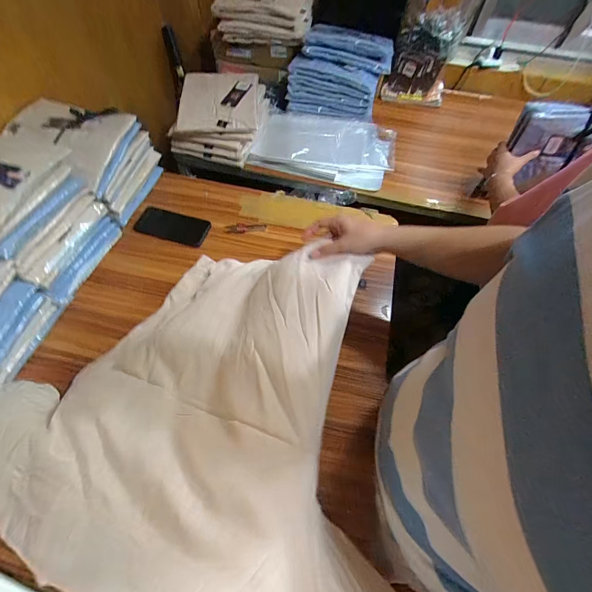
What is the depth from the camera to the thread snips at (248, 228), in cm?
77.4
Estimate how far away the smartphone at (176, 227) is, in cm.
76.1
